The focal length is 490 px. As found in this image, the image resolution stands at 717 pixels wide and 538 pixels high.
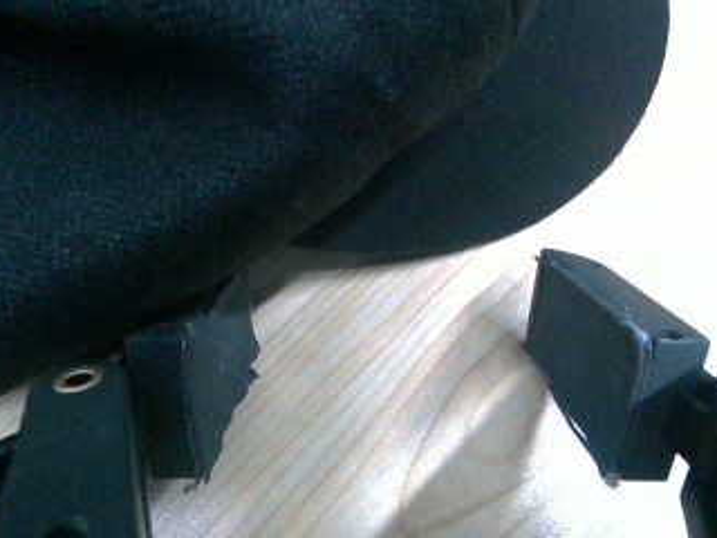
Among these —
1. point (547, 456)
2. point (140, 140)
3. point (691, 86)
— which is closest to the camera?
point (140, 140)

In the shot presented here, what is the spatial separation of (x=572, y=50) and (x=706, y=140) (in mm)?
50

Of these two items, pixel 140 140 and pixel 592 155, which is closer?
pixel 140 140

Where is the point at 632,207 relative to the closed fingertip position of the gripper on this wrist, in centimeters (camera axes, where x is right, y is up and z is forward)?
(7.1, 2.5, 2.6)

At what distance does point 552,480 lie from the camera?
4.41 inches

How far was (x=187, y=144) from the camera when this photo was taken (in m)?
0.081

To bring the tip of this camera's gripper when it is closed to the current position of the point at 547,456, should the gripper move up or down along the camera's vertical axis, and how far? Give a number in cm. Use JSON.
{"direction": "down", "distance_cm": 3.6}

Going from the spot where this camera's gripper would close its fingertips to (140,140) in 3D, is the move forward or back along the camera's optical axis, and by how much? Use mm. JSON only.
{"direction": "back", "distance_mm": 33}

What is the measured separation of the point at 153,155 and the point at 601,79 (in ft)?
0.447

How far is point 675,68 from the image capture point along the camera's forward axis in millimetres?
170

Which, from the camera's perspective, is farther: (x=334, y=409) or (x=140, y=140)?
(x=334, y=409)

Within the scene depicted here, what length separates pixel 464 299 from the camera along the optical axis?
13.0 cm

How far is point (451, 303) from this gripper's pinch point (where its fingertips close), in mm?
23

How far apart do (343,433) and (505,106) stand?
10.4 centimetres

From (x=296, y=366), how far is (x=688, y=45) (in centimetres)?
17.7

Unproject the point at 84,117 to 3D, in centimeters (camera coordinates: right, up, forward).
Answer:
(-4.6, 2.5, 8.0)

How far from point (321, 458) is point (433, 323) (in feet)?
0.141

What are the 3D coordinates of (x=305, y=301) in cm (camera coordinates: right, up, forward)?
(-1.4, -0.9, 12.9)

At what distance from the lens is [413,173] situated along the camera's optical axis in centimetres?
13.8

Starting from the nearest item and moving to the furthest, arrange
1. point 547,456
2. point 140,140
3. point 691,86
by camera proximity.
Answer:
point 140,140
point 547,456
point 691,86

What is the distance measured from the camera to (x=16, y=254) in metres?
0.075

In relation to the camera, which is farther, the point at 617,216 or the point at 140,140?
the point at 617,216

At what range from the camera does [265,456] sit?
0.368ft

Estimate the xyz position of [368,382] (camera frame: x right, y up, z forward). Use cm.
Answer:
(0.2, -2.8, 12.0)

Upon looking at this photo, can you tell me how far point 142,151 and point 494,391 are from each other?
0.308 feet

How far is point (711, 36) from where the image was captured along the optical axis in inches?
6.84

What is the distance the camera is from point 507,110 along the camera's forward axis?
0.145 m
